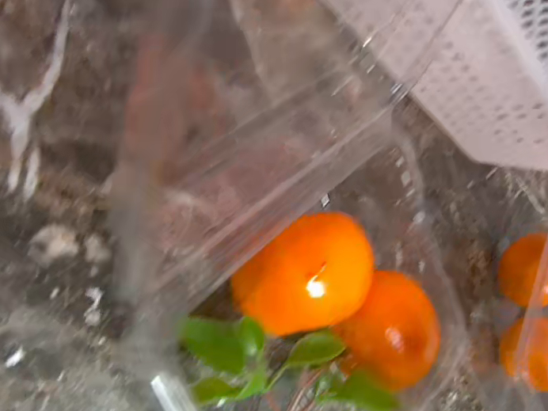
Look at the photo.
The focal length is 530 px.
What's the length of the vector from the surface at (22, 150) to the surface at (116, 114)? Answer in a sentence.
The distance of the surface at (22, 150) from the surface at (116, 114) is about 4 cm.
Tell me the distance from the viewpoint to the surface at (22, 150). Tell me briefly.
The depth of the surface at (22, 150) is 20 cm.
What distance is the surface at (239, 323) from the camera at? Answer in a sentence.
Seen from the camera, the surface at (239, 323) lies at a depth of 23 cm.
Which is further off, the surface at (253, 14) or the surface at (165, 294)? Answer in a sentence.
Between the surface at (253, 14) and the surface at (165, 294), the one lying at greater depth is the surface at (253, 14).
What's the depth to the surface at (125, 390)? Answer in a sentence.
Measured from the camera, the surface at (125, 390) is 21 cm away.
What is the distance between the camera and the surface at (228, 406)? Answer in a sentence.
The camera is separated from the surface at (228, 406) by 24 cm.
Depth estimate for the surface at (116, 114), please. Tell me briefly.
The depth of the surface at (116, 114) is 22 cm.
